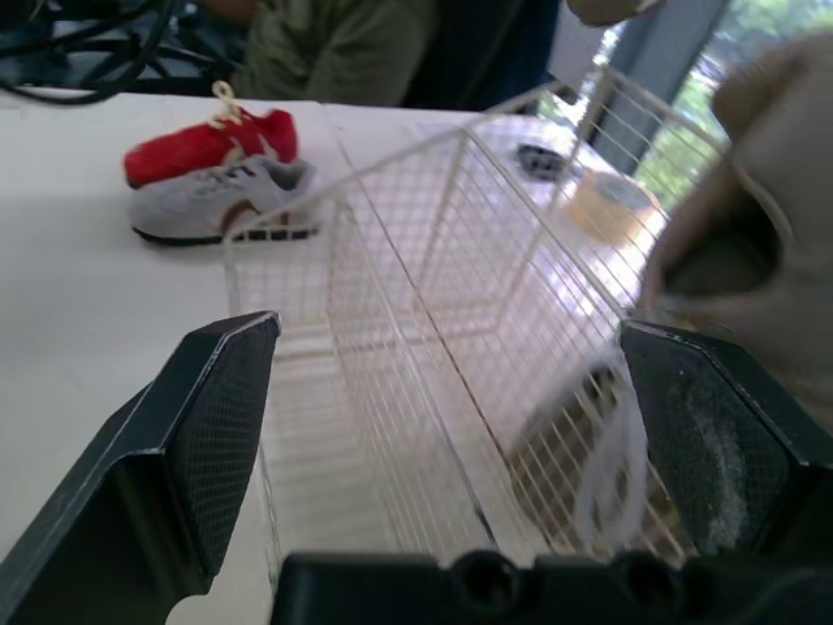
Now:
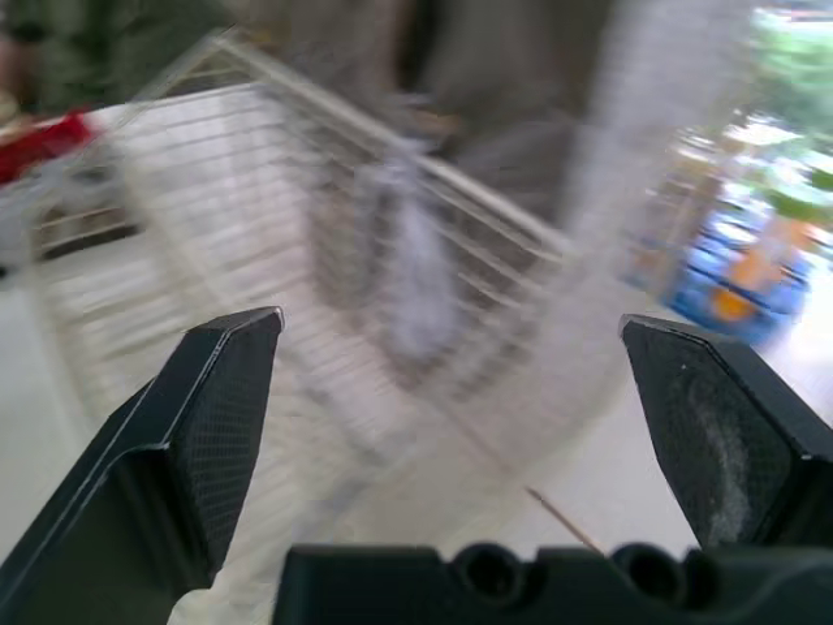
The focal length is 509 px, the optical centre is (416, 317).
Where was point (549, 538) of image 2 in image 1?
out of view
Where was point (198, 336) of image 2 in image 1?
on the gripper
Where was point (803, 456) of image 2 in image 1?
on the gripper
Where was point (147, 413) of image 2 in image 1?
on the gripper
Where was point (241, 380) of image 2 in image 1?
on the gripper
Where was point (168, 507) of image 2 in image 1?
on the gripper
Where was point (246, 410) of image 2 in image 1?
on the gripper
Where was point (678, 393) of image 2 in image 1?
on the gripper
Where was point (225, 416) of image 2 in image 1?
on the gripper
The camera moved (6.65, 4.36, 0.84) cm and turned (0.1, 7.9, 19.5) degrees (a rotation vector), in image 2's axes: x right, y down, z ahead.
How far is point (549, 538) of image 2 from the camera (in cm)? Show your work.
In image 1: out of view, so can't triangulate
Depth: about 23.3 cm
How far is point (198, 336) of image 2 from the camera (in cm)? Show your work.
In image 1: it moves with the camera, so can't triangulate
Depth: about 7.8 cm
